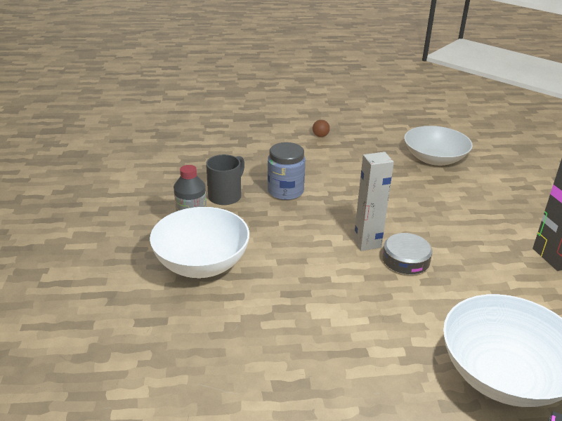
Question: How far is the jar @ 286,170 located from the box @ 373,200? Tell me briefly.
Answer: Approximately 22.0 centimetres.

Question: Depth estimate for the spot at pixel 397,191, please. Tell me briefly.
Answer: Around 128.1 centimetres.

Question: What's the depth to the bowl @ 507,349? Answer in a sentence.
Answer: It's 90.9 centimetres away.

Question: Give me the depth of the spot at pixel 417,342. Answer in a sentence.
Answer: I'd say 92.4 centimetres.

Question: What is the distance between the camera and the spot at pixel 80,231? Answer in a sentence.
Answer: The camera is 114.0 centimetres from the spot at pixel 80,231.

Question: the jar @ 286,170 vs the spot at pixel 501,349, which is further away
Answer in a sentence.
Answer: The jar @ 286,170 is the more distant one.

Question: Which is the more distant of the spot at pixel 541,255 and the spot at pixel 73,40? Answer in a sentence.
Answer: The spot at pixel 73,40 is more distant.

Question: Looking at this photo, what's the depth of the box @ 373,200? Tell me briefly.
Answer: 104.9 centimetres, roughly.

